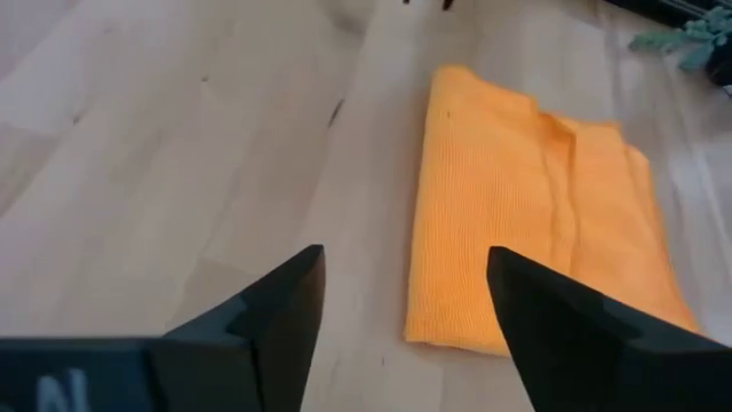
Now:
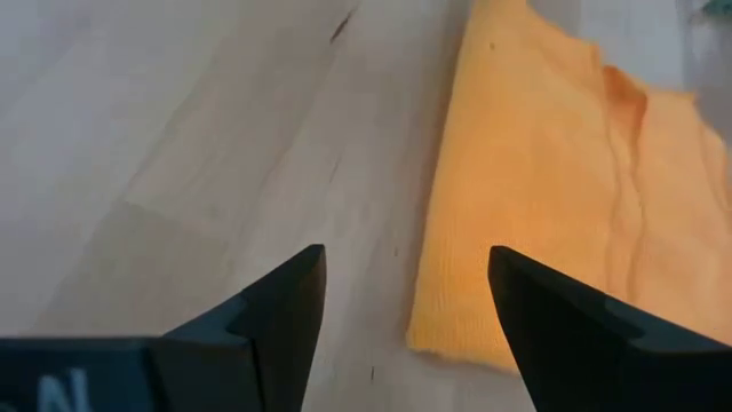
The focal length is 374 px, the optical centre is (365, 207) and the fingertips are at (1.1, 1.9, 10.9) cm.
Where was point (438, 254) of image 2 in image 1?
[423, 269]
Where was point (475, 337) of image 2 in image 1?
[461, 328]
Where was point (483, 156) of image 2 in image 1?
[449, 197]
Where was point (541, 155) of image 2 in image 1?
[492, 191]
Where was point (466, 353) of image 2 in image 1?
[453, 341]
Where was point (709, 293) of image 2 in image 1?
[639, 279]
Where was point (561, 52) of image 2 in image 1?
[505, 108]
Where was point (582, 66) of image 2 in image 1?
[523, 117]
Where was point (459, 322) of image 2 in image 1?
[446, 317]
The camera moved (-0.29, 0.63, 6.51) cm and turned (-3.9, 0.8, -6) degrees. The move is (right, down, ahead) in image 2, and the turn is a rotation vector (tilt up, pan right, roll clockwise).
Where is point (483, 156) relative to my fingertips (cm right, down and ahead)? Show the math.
Match in image 1: (449, 197)
Lens distortion: small
With the camera's turn undone = (449, 197) rotated by (3.9, -0.8, 6) degrees = (446, 180)
Parallax in x = 446 − 483 = -37 px
Pixels from centre = 446 − 365 = 81 px
Depth = (focal length × move right − pixels from centre × move ahead) / parallax = (374 × (-0.29) − 81 × 6.51) / (-37) = (-108.46 − 527.31) / (-37) = -635.77 / (-37) = 17.2 cm
Right of the camera = (x − centre x) × depth / focal length = (483 − 365) × 17.2 / 374 = 5.4 cm
Down from the camera = (y − centre y) × depth / focal length = (156 − 207) × 17.2 / 374 = -2.3 cm
From the fingertips = (right, down, depth) − fingertips = (5.4, -2.3, 17.2) − (1.1, 1.9, 10.9) = (4.3, -4.2, 6.3) cm
Between the fingers? no
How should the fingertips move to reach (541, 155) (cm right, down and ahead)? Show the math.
Match in image 1: (492, 191)
Lens distortion: small
With the camera's turn undone = (492, 191) rotated by (3.9, -0.8, 6) degrees = (489, 179)
Parallax in x = 489 − 541 = -52 px
Pixels from centre = 489 − 365 = 124 px
Depth = (focal length × move right − pixels from centre × move ahead) / parallax = (374 × (-0.29) − 124 × 6.51) / (-52) = (-108.46 − 807.24) / (-52) = -915.7 / (-52) = 17.6 cm
Right of the camera = (x − centre x) × depth / focal length = (541 − 365) × 17.6 / 374 = 8.3 cm
Down from the camera = (y − centre y) × depth / focal length = (155 − 207) × 17.6 / 374 = -2.4 cm
From the fingertips = (right, down, depth) − fingertips = (8.3, -2.4, 17.6) − (1.1, 1.9, 10.9) = (7.2, -4.3, 6.7) cm
Between the fingers? no
